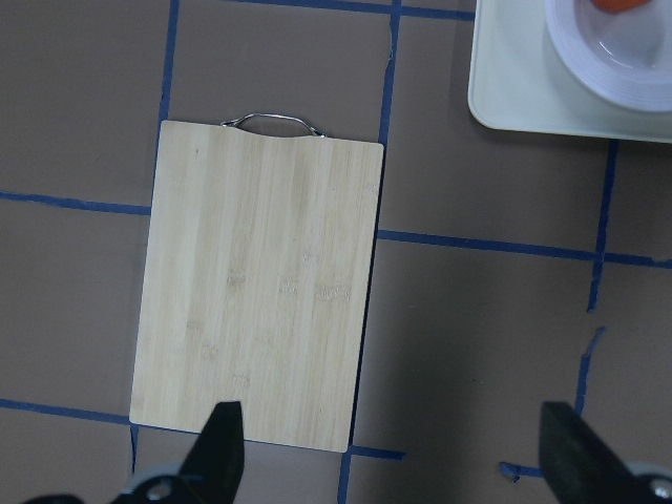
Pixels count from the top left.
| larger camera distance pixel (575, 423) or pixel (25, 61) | Pixel (25, 61) |
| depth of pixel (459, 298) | 52.0 cm |
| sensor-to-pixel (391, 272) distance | 52.4 cm |
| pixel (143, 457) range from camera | 54.7 cm |
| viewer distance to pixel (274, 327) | 52.8 cm |
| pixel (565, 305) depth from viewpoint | 51.2 cm |
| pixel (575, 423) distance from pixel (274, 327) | 42.2 cm |
